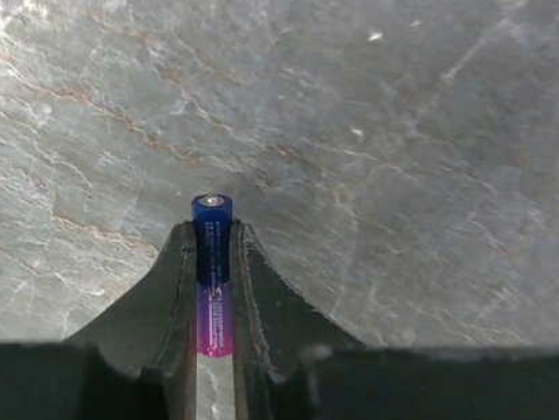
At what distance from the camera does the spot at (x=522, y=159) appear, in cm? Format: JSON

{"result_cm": 17.1}

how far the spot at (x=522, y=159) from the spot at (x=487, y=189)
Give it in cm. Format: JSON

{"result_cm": 1.3}

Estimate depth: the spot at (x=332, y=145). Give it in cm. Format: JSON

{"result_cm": 16.5}

